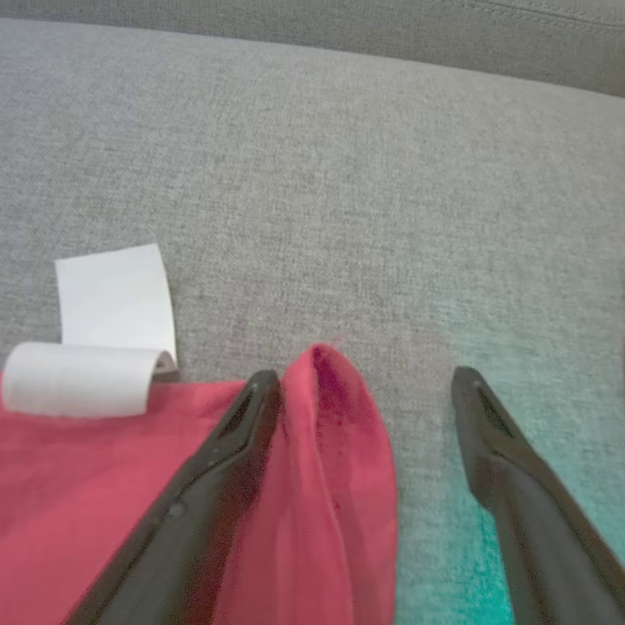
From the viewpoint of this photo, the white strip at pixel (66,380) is 3.2 inches away.
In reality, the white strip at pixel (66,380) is 0.6 inches wide.
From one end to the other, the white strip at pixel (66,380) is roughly 1.1 inches.
